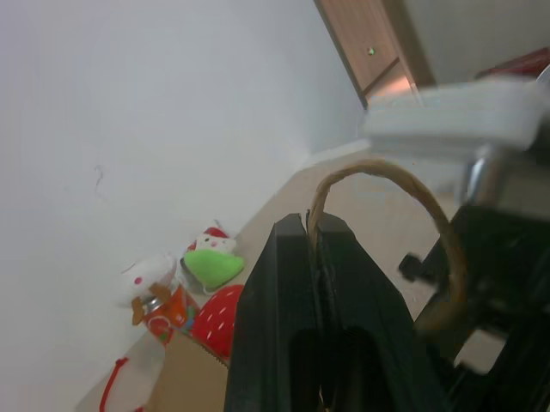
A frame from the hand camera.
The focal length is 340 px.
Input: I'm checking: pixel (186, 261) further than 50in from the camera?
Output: No.
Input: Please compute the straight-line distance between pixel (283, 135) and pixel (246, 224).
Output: 10.3in.
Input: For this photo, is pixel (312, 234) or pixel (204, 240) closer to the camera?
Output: Pixel (312, 234).
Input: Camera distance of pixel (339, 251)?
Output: 2.8in.
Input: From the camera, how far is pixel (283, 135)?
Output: 33.7in.
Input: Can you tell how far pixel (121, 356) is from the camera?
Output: 20.2in.
